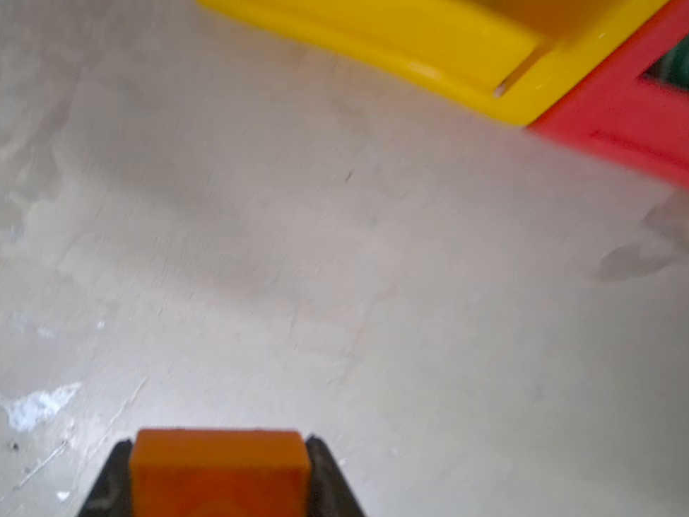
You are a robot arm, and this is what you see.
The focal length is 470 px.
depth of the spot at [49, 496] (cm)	17.5
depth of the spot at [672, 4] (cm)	14.3
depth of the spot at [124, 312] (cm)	17.2
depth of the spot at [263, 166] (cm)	18.1
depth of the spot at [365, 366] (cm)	20.9
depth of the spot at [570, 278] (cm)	23.2
